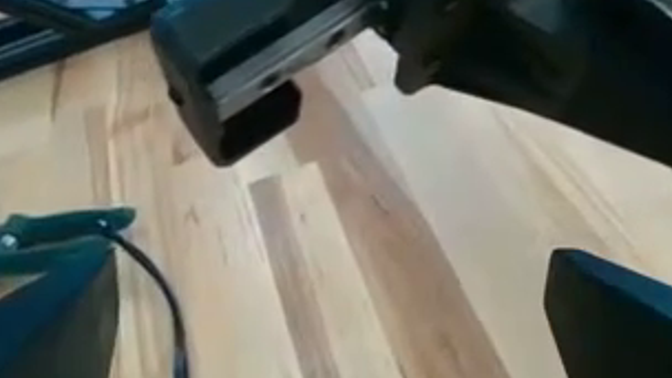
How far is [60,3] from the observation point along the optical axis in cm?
55.6

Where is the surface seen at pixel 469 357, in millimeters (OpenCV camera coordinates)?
(60, 76, 336)

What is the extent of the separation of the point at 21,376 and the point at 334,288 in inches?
12.05

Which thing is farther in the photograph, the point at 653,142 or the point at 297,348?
the point at 297,348

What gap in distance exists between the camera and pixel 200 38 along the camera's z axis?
0.148m

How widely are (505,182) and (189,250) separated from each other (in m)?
0.181

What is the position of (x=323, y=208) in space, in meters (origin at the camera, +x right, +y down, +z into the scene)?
(-0.008, 0.011, 0.412)

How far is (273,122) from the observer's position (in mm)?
201

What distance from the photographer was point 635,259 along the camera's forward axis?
353 mm

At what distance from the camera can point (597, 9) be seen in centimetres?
17.5

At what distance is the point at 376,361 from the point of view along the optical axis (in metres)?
0.342

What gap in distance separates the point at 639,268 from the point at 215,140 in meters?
0.249

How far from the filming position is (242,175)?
1.455 ft

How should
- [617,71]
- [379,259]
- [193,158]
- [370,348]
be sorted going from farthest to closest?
[193,158] > [379,259] > [370,348] > [617,71]

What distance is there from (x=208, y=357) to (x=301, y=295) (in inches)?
2.22

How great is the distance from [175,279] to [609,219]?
23.0 centimetres

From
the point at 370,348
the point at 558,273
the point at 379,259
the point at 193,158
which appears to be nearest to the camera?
the point at 558,273

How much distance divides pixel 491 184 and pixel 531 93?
0.215m

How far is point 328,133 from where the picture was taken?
1.491 feet

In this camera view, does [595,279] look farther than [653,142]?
No

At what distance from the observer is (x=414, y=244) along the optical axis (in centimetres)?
38.4

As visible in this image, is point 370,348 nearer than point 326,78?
Yes

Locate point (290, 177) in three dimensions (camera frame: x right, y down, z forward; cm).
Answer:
(-2.8, -0.7, 43.4)
